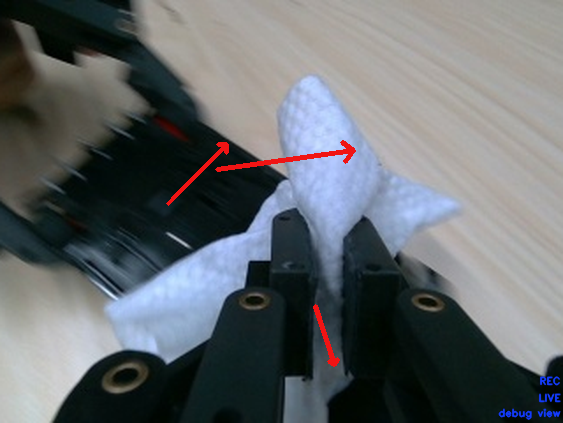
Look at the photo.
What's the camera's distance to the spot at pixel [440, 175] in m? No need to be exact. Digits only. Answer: 0.18
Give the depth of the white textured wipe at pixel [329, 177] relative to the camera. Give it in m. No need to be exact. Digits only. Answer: 0.09
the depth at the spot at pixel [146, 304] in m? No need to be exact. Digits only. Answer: 0.09
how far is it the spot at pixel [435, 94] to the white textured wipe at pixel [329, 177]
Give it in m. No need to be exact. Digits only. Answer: 0.15
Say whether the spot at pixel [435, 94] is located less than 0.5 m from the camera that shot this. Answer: yes
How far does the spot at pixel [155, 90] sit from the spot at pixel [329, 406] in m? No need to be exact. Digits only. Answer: 0.13
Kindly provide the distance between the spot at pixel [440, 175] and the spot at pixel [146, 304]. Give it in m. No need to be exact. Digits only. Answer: 0.14
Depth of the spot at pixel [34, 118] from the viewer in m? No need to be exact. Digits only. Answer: 0.21
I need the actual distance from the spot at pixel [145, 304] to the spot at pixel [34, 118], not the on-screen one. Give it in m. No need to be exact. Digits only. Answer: 0.17
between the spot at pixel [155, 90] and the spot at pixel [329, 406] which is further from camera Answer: spot at pixel [155, 90]
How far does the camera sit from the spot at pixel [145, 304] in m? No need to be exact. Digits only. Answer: 0.09
